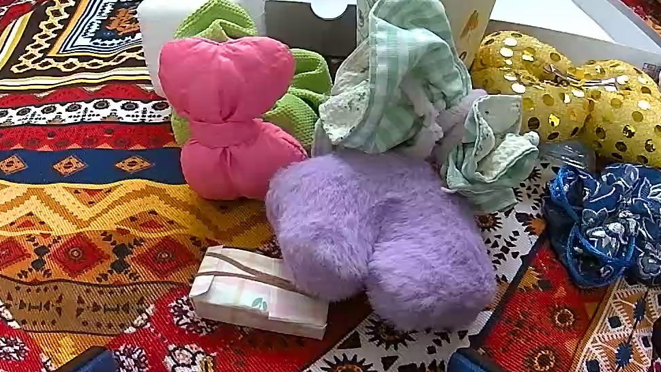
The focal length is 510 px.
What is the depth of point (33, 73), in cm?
27.8
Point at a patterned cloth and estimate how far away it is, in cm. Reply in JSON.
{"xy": [28, 209], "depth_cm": 19.7}
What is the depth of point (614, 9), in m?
0.344
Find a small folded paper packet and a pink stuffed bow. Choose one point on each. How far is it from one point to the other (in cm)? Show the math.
Small folded paper packet: at (258, 289), depth ≈ 15.9 cm
Pink stuffed bow: at (230, 115), depth ≈ 16.8 cm
Offset in the image plane ≈ 5.8 cm
Depth offset = 16.8 − 15.9 = 0.9 cm
Distance = √(offset in the image plane² + depth offset²) = √(5.8² + 0.9²) = 5.9 cm
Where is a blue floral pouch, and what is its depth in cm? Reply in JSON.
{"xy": [636, 224], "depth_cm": 16.3}
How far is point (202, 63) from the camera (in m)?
0.158
